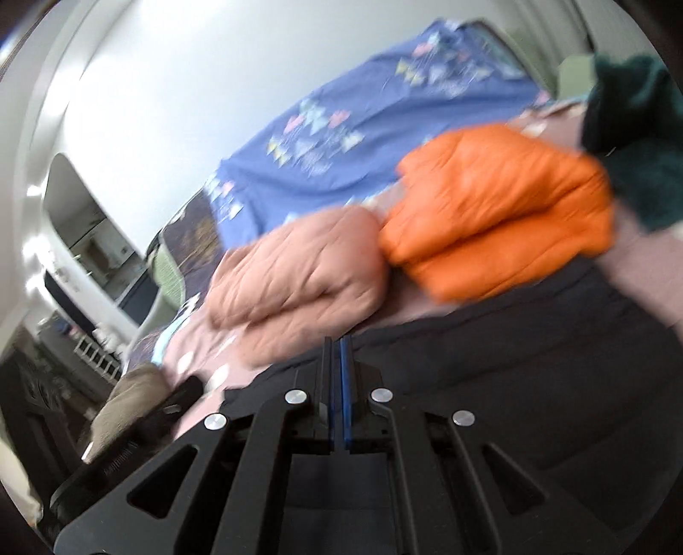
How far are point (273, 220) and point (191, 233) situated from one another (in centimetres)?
51.8

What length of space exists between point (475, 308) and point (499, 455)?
5.96 inches

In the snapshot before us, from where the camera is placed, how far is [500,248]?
179mm

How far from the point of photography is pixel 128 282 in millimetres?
2861

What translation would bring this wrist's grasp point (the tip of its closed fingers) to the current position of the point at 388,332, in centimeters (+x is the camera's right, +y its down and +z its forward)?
(3.9, 0.7, 8.2)

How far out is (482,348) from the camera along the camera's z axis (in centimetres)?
15.1

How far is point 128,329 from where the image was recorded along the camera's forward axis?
2292 mm

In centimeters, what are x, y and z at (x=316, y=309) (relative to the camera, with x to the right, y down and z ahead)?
(-2.2, 3.0, 25.9)

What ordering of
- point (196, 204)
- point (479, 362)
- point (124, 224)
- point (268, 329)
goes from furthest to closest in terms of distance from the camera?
point (124, 224), point (196, 204), point (268, 329), point (479, 362)

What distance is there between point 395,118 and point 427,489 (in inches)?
38.28

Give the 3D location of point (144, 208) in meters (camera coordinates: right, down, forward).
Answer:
(-1.261, -0.457, 1.312)

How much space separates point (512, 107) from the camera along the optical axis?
615 millimetres

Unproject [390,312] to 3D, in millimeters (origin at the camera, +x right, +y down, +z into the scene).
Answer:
(52, 34, 260)

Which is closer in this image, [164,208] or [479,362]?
[479,362]

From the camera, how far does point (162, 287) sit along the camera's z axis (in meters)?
1.365

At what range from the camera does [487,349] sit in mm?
148

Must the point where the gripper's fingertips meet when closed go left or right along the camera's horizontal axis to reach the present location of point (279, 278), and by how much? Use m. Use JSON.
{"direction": "left", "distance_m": 0.060}

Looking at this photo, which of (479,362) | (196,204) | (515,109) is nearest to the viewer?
(479,362)

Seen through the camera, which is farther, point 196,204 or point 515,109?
point 196,204

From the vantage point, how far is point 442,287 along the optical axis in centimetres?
20.8

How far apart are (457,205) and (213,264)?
3.883 ft

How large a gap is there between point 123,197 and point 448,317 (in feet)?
6.561

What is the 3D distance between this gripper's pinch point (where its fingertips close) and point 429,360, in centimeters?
7.4

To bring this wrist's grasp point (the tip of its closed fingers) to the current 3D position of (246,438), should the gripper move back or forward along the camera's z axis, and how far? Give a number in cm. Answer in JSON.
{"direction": "back", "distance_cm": 6.5}

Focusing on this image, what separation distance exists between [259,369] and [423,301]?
0.767 ft

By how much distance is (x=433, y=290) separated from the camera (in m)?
0.216

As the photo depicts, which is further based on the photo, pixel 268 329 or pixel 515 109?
pixel 515 109
